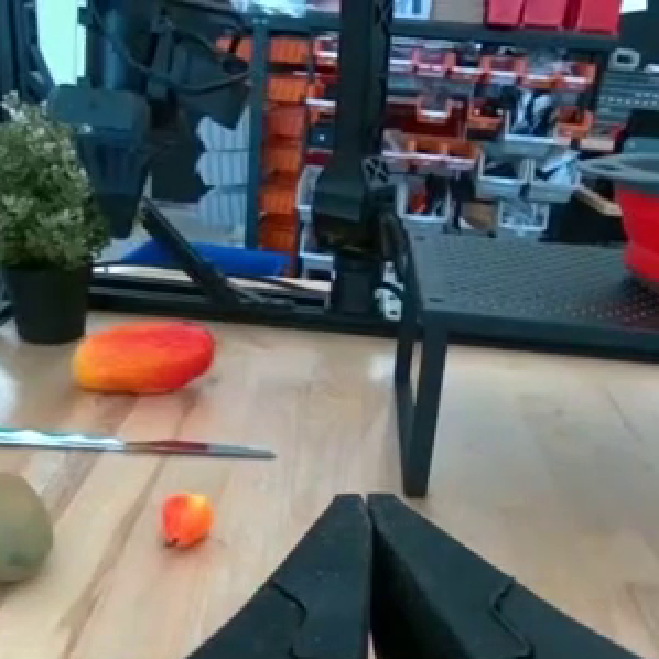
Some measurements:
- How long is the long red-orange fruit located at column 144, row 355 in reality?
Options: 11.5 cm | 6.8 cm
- 11.5 cm
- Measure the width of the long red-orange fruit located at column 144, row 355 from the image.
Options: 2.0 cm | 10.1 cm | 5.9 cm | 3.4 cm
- 5.9 cm
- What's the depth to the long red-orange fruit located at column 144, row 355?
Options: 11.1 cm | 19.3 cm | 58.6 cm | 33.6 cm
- 58.6 cm
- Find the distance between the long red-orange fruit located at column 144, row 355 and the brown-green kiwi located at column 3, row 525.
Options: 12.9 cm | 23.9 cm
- 23.9 cm
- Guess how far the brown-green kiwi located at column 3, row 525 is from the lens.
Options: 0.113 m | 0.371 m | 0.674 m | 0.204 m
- 0.371 m
